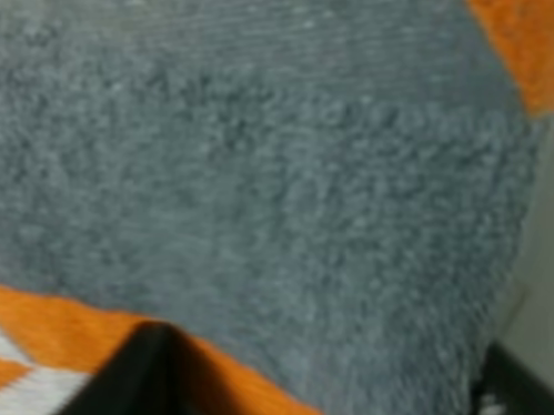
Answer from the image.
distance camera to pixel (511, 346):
121 millimetres
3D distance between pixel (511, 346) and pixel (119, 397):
71 millimetres
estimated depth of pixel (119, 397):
86 millimetres
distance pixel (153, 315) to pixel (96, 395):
21 millimetres
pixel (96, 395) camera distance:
86 millimetres
